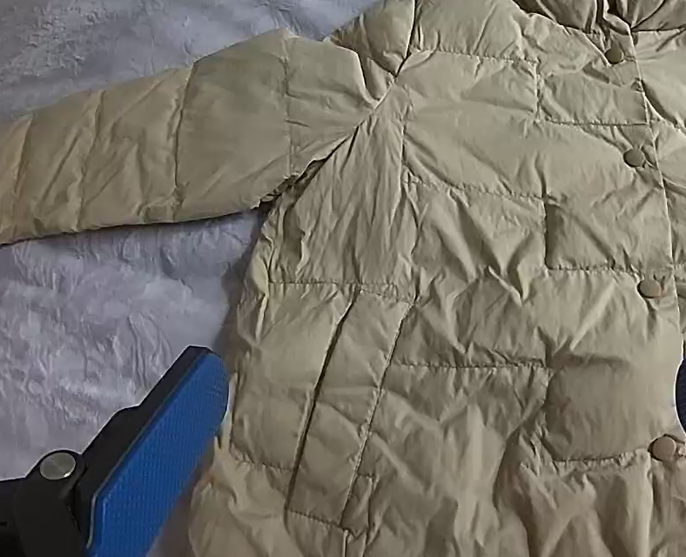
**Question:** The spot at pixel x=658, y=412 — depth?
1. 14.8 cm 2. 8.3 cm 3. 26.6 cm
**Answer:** 3. 26.6 cm

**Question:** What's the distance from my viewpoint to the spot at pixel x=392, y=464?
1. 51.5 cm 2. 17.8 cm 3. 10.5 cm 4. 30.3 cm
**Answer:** 4. 30.3 cm

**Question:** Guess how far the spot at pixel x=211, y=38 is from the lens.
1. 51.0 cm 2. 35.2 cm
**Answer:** 1. 51.0 cm

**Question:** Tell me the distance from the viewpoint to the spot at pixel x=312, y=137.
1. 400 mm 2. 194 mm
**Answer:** 1. 400 mm

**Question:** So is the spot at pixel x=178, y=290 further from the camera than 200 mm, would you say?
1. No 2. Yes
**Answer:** 2. Yes

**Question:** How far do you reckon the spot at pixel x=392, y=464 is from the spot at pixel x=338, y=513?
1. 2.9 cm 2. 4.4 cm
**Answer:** 2. 4.4 cm

